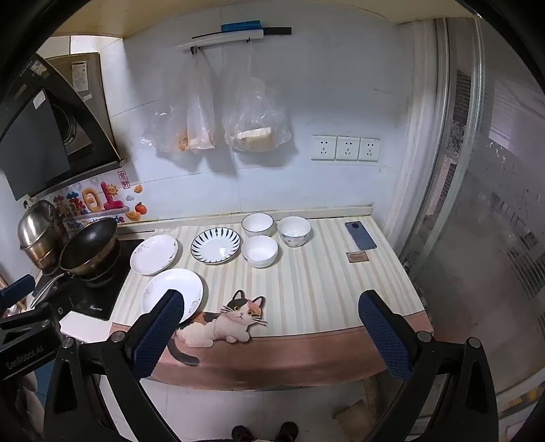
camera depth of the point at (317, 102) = 21.2 inches
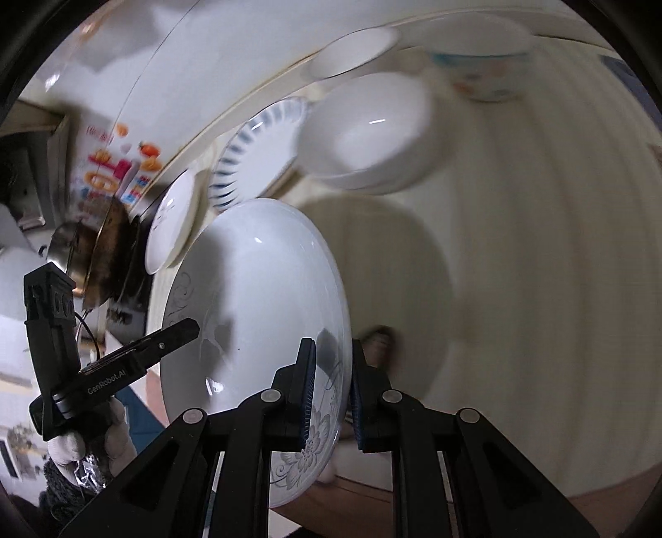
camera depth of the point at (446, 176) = 6.6 inches
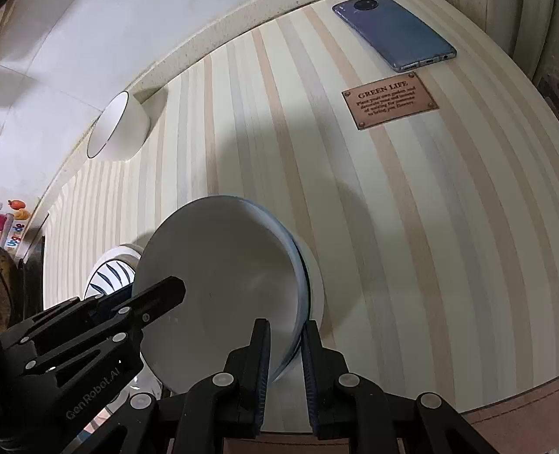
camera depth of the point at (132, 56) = 11.6 inches
